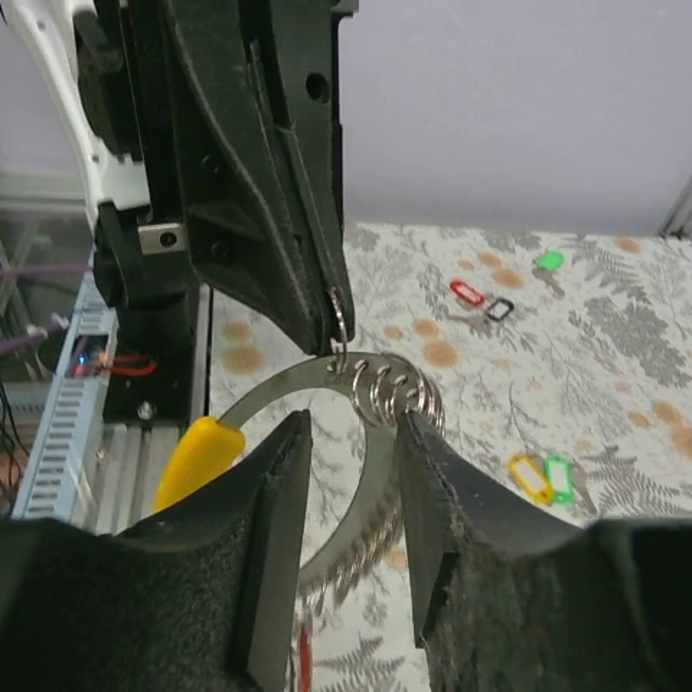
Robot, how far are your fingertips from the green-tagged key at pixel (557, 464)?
40.9 cm, roughly.
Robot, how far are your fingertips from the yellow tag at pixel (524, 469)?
38.6 cm, roughly.
